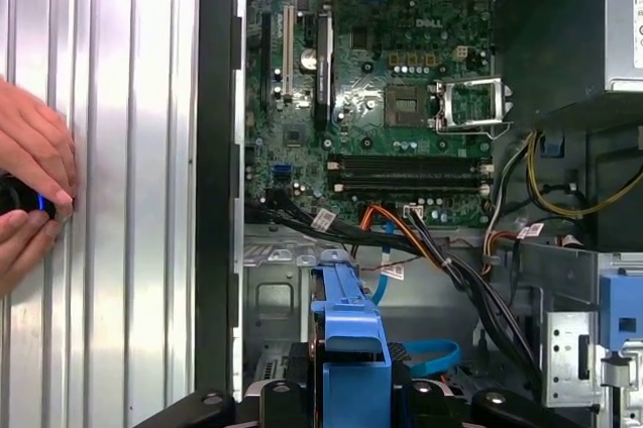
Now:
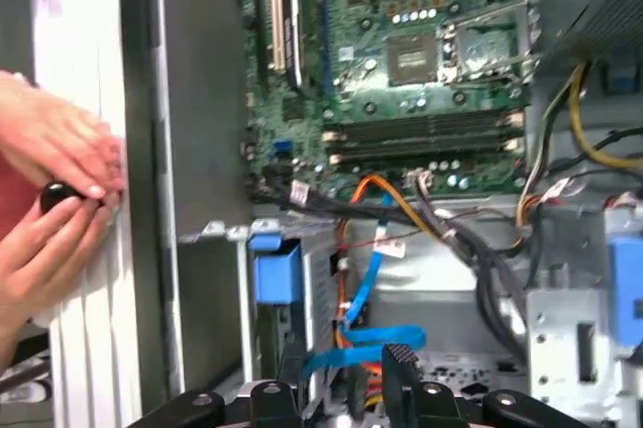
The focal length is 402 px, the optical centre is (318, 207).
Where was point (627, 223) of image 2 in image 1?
[611, 263]
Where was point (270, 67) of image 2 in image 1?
[274, 90]
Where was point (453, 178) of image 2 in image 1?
[435, 212]
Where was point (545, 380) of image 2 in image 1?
[557, 379]
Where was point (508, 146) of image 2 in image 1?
[482, 190]
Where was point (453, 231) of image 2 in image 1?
[450, 260]
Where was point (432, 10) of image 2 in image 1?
[426, 68]
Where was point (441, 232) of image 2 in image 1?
[441, 261]
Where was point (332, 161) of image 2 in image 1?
[336, 189]
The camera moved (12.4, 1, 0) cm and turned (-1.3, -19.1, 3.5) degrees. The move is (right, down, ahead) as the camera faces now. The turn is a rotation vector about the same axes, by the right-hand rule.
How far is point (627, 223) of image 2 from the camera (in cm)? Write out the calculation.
Same point in image 1: (611, 263)
Lens distortion: small
Corrected for the turn = (611, 263) rotated by (1.3, 19.1, -3.5) degrees = (899, 244)
Shift in x = 899 - 627 = 272 px
Pixels from centre = 899 - 318 = 581 px
Depth = (focal length · move right - pixels from centre · move ahead) / shift = (402 · 12.4 - 581 · 0) / 272 = (4984.8 - 0) / 272 = 4984.8 / 272 = 18.3 cm
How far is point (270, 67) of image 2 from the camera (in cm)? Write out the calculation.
Same point in image 1: (274, 90)
Lens distortion: small
Corrected for the turn = (274, 90) rotated by (1.3, 19.1, -3.5) degrees = (402, 77)
Shift in x = 402 - 270 = 132 px
Pixels from centre = 402 - 318 = 84 px
Depth = (focal length · move right - pixels from centre · move ahead) / shift = (402 · 12.4 - 84 · 0) / 132 = (4984.8 - 0) / 132 = 4984.8 / 132 = 37.8 cm
